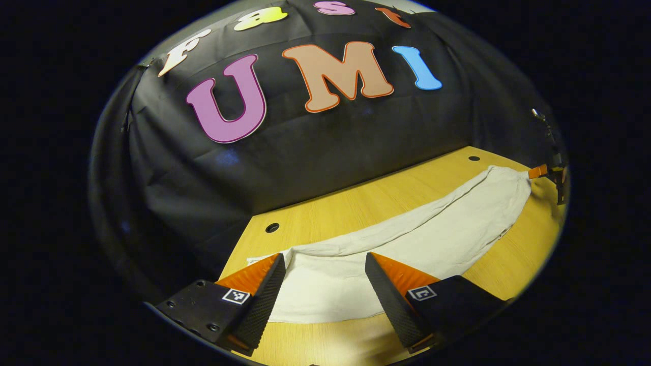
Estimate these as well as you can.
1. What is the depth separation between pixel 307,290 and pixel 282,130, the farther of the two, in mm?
213 millimeters.
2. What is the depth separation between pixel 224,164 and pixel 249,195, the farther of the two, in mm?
75 millimeters.
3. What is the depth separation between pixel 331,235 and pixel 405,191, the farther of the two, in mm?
61 millimeters.
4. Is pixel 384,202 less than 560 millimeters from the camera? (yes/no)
Yes.
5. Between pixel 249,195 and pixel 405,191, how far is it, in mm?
523 millimeters.
